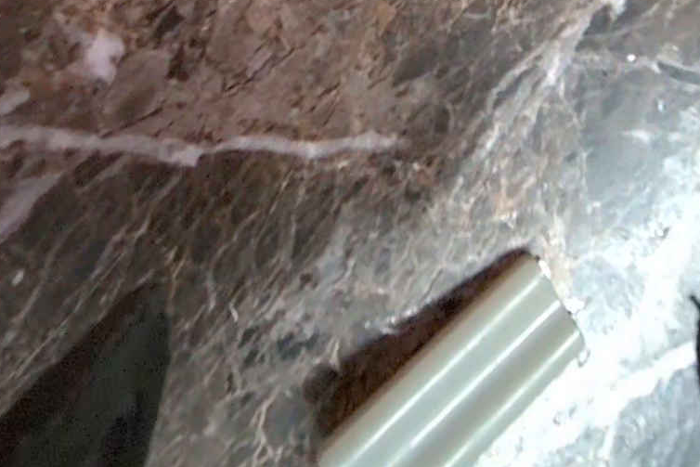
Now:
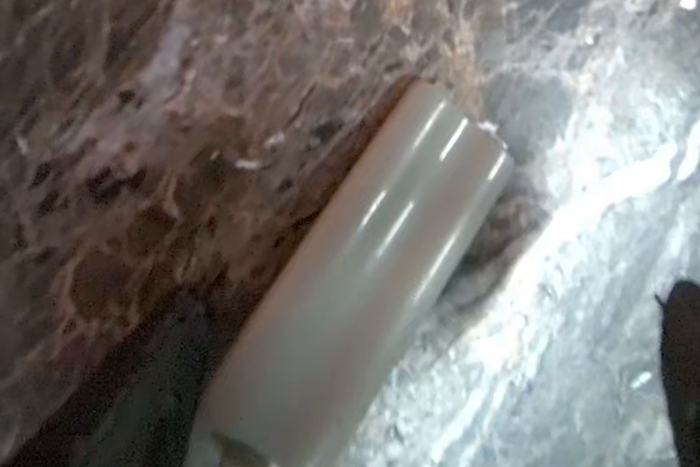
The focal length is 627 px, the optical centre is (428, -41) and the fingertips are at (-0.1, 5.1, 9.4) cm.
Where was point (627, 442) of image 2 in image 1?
out of view
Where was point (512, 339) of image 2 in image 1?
out of view
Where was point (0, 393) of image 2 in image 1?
out of view
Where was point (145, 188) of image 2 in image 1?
[317, 348]
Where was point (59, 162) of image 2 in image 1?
[259, 327]
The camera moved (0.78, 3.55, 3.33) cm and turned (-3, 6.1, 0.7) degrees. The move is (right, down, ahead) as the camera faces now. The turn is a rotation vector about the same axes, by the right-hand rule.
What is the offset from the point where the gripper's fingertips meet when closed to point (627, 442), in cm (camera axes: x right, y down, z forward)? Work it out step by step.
Match in image 1: out of view, so can't triangulate
Depth by eye ~ 12.0 cm
Right of the camera ~ 3.8 cm
Down from the camera ~ 8.7 cm
From the fingertips = (right, down, depth) - fingertips = (3.8, 8.7, 12.0) - (-0.1, 5.1, 9.4) = (3.9, 3.6, 2.6) cm
Between the fingers? no
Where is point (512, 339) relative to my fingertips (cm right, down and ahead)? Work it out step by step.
Match in image 1: out of view, so can't triangulate
Depth by eye ~ 11.3 cm
Right of the camera ~ 1.5 cm
Down from the camera ~ 6.4 cm
From the fingertips = (right, down, depth) - fingertips = (1.5, 6.4, 11.3) - (-0.1, 5.1, 9.4) = (1.6, 1.3, 1.9) cm
Between the fingers? no
